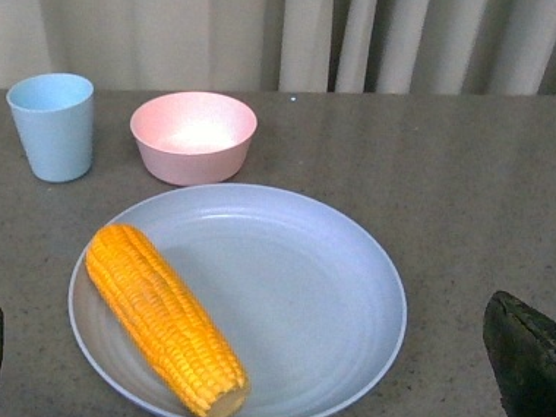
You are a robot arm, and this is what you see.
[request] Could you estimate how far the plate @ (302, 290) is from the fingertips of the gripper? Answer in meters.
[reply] 0.337 meters
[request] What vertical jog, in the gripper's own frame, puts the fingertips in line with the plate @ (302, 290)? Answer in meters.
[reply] 0.213 meters down
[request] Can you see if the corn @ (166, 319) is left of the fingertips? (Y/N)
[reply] Y
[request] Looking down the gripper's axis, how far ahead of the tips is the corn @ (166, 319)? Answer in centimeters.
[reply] 17.9 centimeters
